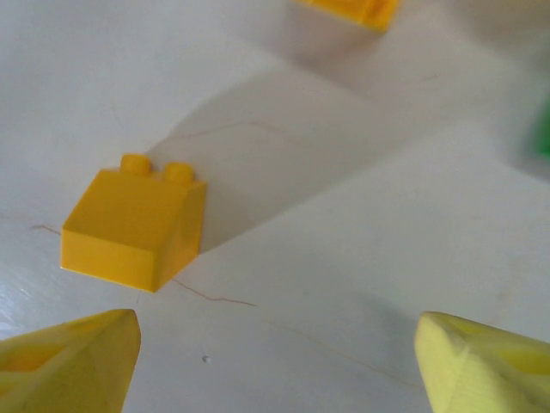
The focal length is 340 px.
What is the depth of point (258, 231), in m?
0.119
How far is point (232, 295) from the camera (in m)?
0.126
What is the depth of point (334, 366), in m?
0.124
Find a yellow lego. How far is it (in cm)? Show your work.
Pixel: (131, 234)
Edges: (77, 205), (200, 235)
Size in the image = sqrt((200 - 77)^2 + (235 - 205)^2) = 127 px
Physical size: about 4.0 cm
Distance from the camera = focal length * physical size / size in the image = 340 * 4.0 / 127 = 10.7 cm
